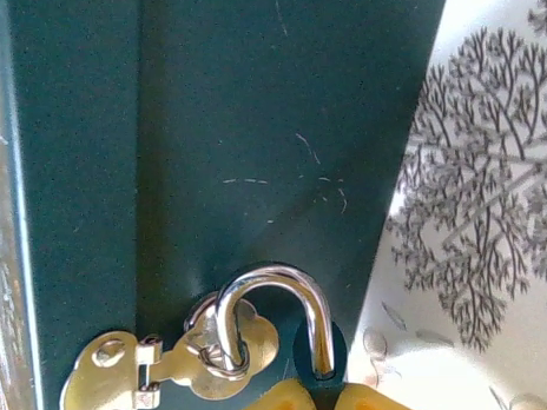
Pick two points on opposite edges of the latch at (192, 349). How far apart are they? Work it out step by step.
Actual size: about 4.6 cm
Edge pixels: (64, 385), (329, 312)
Apparent size = sqrt((329 - 64)^2 + (385 - 312)^2) = 275 px
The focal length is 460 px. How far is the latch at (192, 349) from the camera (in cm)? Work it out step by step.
Distance = focal length * actual size / apparent size = 460 * 4.6 / 275 = 7.7 cm
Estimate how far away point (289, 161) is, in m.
0.08
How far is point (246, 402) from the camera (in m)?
0.10
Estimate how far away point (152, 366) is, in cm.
8.2
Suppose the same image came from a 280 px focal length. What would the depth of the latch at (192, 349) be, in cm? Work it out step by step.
Distance = focal length * actual size / apparent size = 280 * 4.6 / 275 = 4.7 cm
